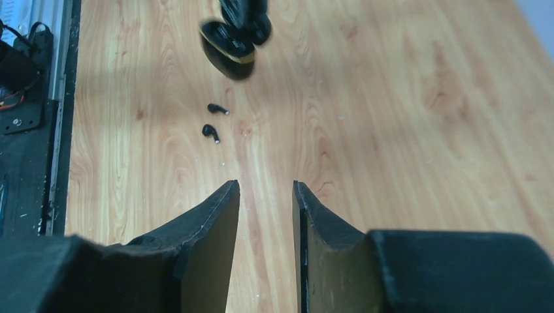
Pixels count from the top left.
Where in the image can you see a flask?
This image doesn't seem to have a flask in it.

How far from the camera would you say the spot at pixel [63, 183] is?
41.7 cm.

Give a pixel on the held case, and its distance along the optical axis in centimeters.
[230, 44], 19.8 cm

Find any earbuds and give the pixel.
[208, 130]

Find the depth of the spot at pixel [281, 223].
35.5 cm.

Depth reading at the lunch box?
I can't see the lunch box here.

